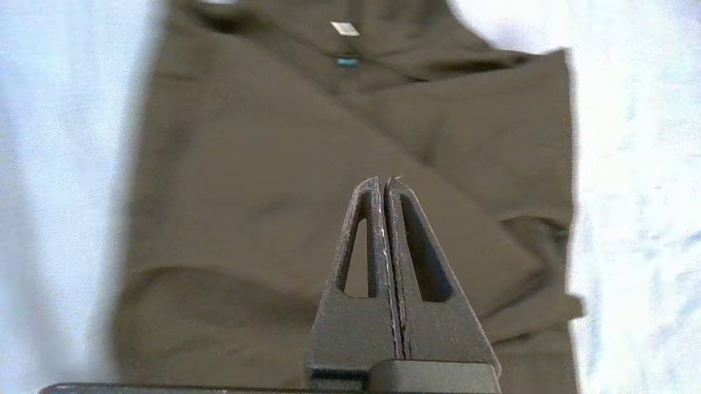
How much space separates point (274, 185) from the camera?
37.0 centimetres

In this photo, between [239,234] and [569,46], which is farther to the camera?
[569,46]

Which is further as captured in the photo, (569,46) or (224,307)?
(569,46)

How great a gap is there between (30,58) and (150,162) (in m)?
0.144

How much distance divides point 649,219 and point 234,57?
60.0 cm

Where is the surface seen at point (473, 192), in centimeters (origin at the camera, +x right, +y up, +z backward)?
(14.6, 1.5, -41.6)

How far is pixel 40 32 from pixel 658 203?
78.3 cm

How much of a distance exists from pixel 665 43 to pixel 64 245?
0.802 meters

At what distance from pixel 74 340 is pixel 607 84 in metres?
0.702

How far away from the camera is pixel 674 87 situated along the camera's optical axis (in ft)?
1.700

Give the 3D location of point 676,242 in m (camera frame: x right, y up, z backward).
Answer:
(0.483, -0.055, -0.519)

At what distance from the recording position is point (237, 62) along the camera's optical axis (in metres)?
0.368

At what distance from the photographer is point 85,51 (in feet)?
1.148

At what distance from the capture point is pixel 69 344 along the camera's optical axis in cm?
32.6

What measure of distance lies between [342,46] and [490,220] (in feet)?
0.849

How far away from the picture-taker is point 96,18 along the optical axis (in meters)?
0.351

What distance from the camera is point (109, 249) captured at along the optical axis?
33.8cm

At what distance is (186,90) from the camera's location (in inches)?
14.20

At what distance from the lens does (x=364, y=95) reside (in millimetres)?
398

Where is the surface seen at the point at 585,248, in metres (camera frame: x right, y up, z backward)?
(0.328, -0.060, -0.488)
